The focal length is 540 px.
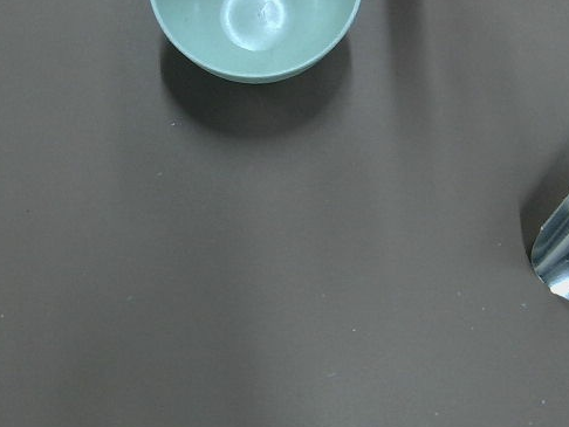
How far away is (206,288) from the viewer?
1.198 feet

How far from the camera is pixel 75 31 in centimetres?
38.3

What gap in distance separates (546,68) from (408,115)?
0.340 feet

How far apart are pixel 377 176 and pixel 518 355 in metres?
0.150

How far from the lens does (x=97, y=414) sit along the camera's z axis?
1.167 feet

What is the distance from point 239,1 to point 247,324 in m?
0.224

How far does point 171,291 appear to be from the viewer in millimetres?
365

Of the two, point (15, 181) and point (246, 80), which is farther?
point (15, 181)

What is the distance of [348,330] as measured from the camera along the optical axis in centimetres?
36.4

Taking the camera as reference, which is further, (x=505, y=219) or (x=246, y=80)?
(x=505, y=219)

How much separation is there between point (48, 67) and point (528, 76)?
0.341 meters

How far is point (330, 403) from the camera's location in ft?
1.178

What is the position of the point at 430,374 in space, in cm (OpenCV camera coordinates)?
(9.6, 10.6, 36.2)

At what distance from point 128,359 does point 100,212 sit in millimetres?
101

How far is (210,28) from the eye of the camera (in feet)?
1.205

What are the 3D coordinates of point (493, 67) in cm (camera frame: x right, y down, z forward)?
(14.7, -10.3, 38.4)

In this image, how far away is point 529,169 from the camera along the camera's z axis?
1.236 feet

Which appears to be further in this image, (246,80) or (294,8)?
(294,8)

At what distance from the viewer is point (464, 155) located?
1.237 feet

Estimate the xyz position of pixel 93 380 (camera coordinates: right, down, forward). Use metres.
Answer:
(-0.127, 0.111, 0.358)

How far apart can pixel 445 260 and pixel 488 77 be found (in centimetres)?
13.3
